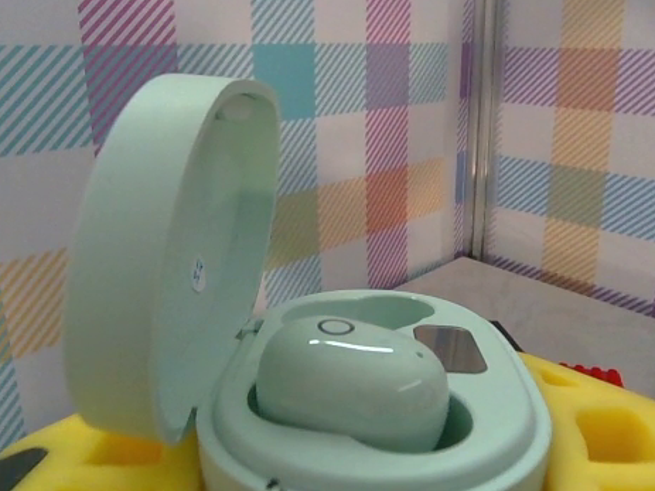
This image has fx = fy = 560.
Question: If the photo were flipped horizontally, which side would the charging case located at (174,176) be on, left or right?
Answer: Right.

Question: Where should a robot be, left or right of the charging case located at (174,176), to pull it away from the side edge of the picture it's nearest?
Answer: Right.

